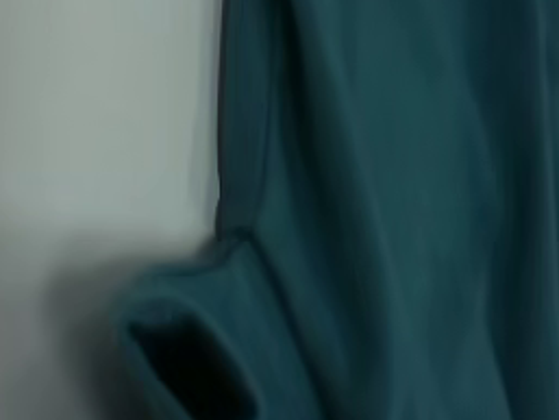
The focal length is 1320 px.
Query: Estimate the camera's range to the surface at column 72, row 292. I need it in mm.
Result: 209 mm.
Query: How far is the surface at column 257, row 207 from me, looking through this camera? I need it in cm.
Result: 25.2 cm.
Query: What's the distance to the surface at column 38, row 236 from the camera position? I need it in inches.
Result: 8.0 in.
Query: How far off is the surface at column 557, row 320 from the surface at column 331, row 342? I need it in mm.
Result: 129 mm.
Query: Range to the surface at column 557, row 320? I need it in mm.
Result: 372 mm.
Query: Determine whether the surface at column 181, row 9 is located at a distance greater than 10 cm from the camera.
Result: Yes.
